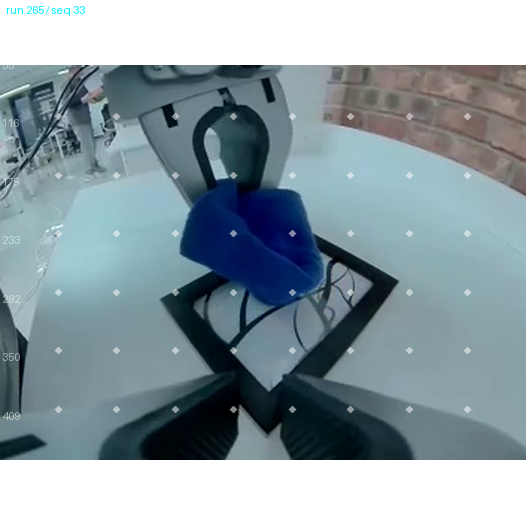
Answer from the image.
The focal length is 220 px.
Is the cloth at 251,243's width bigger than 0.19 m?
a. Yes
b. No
b. No
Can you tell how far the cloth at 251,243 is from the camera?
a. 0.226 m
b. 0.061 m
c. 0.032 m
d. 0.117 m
d. 0.117 m
